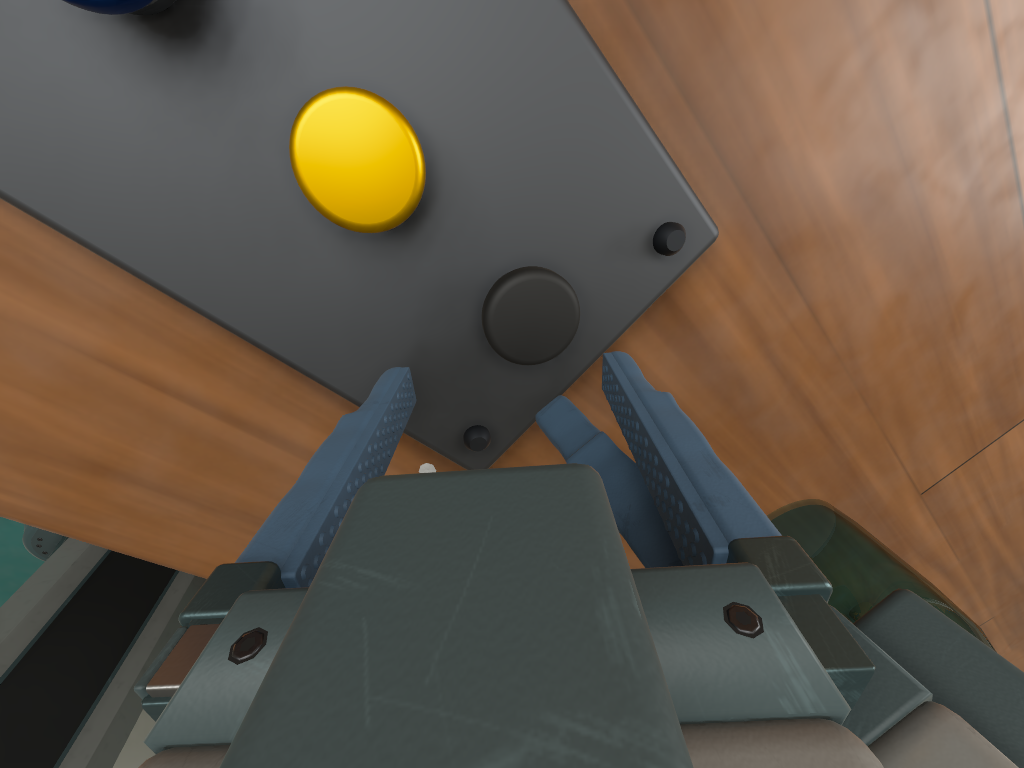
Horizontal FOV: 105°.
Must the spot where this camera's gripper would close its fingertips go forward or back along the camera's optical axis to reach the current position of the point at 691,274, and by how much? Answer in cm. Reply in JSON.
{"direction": "forward", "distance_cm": 6.3}

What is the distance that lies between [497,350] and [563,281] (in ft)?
0.140

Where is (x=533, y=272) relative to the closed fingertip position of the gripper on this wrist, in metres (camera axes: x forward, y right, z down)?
(0.001, 0.011, -0.045)

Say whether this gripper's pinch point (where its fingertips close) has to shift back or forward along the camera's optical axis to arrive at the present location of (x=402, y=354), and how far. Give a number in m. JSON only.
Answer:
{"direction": "forward", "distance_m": 0.033}

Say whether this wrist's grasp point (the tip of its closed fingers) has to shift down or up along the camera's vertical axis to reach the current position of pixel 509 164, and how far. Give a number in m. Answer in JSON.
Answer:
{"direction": "up", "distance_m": 0.093}

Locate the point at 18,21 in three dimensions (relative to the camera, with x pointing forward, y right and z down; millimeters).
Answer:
(126, -158, -116)

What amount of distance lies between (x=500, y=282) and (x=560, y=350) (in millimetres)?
43

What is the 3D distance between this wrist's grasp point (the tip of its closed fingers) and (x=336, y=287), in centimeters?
9.0

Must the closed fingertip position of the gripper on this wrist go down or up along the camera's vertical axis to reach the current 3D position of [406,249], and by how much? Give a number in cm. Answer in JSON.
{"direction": "up", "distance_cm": 5.9}

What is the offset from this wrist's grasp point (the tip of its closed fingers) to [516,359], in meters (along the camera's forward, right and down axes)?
(0.017, 0.004, -0.009)

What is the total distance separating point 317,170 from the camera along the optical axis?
0.447 ft

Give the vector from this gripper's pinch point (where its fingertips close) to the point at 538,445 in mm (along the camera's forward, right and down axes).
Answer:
(97, 20, 44)

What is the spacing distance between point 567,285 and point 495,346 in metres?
0.042

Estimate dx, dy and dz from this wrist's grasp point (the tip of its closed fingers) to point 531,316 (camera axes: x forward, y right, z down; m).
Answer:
(0.008, 0.011, -0.028)

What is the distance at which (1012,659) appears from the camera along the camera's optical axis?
71.1 cm

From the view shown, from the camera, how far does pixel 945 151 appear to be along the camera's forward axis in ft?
0.750

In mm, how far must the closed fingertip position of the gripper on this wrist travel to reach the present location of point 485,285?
54

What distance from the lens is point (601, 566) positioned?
3.6 cm

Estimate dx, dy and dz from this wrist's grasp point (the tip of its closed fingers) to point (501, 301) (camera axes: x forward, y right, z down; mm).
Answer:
(2, -2, -33)

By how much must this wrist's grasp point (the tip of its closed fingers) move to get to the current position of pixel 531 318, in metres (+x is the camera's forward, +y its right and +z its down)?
(0.009, 0.011, -0.027)
